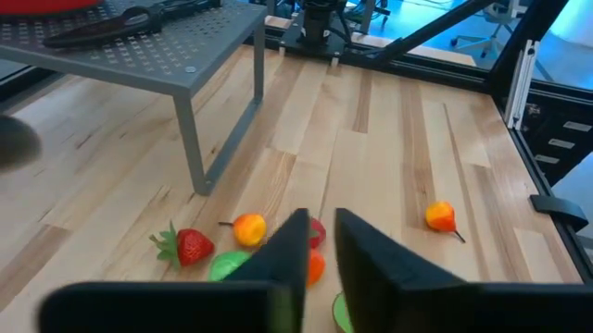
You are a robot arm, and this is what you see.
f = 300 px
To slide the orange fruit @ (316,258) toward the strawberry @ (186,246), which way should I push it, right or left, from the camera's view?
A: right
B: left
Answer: B
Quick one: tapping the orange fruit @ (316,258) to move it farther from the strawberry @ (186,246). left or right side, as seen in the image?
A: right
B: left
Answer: B
